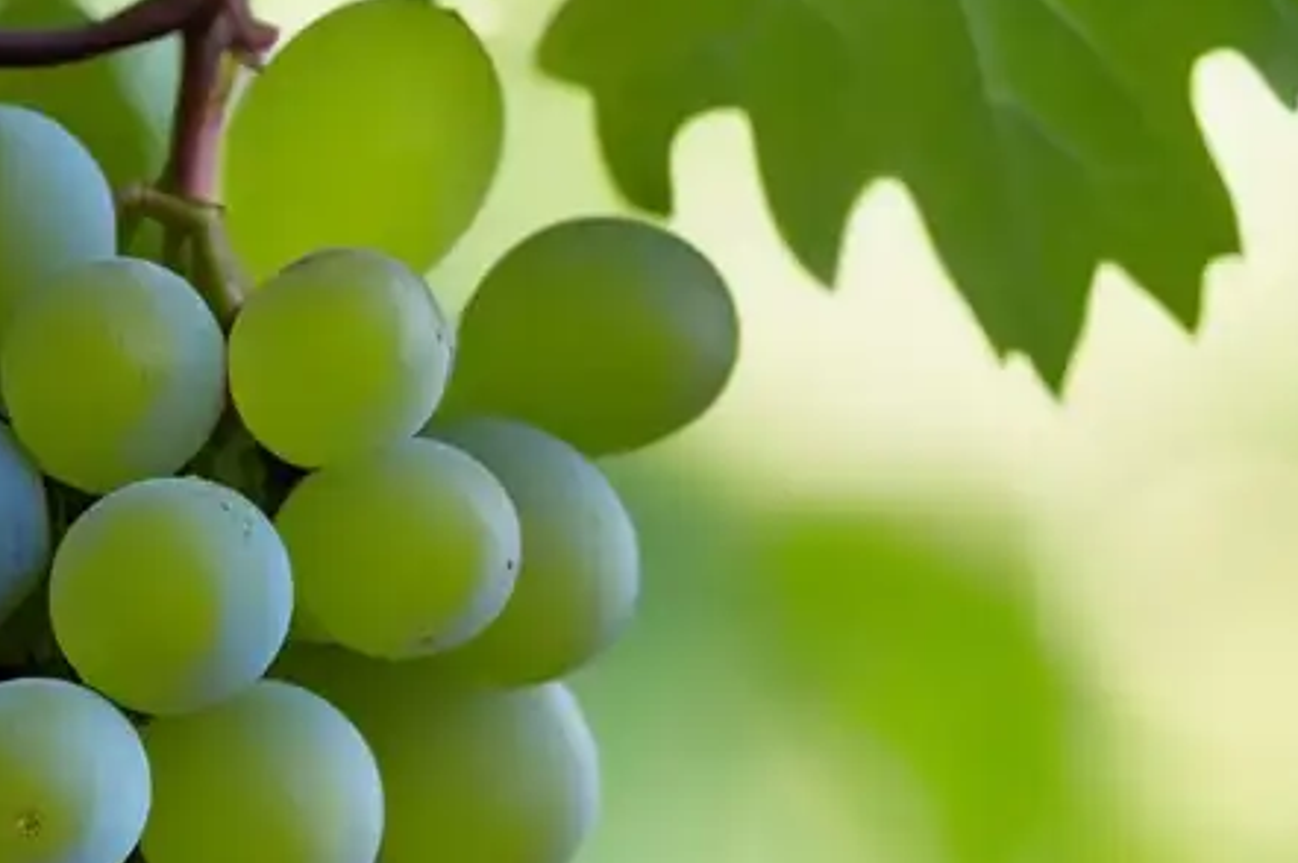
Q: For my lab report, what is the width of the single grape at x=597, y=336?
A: 0.016 m
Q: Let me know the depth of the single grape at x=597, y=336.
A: 0.314 m
